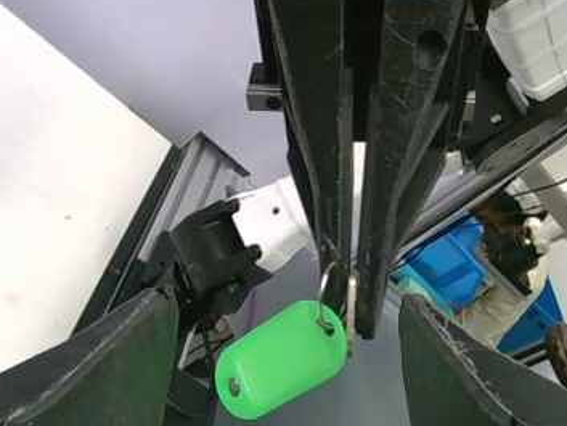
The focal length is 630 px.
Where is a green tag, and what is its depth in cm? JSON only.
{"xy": [280, 357], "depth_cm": 16.5}
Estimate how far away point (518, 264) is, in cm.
150.4
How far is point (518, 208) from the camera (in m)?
1.48
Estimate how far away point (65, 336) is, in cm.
54.5
